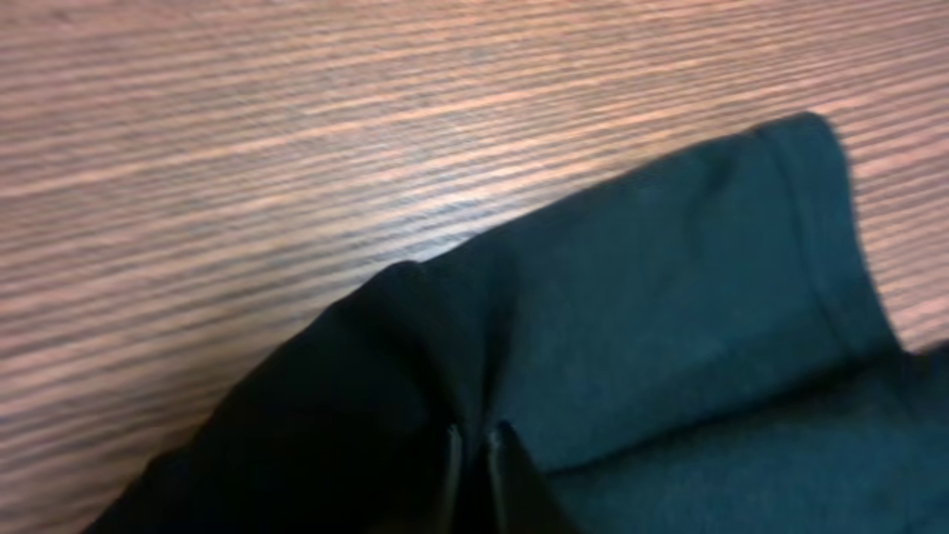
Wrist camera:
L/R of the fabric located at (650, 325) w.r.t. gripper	right
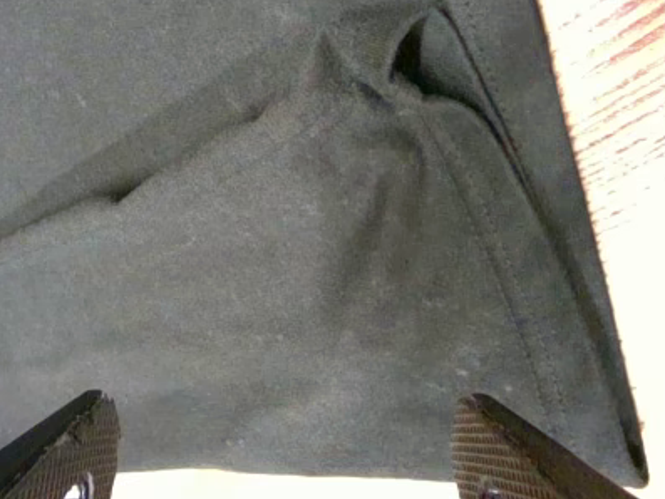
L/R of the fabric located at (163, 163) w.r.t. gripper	left
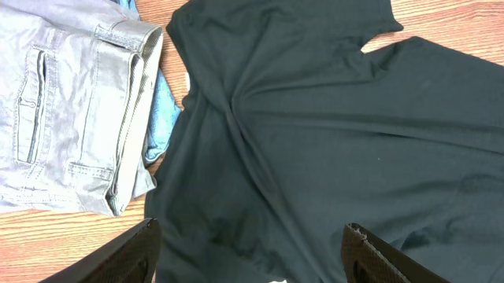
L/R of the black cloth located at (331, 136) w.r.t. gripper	right
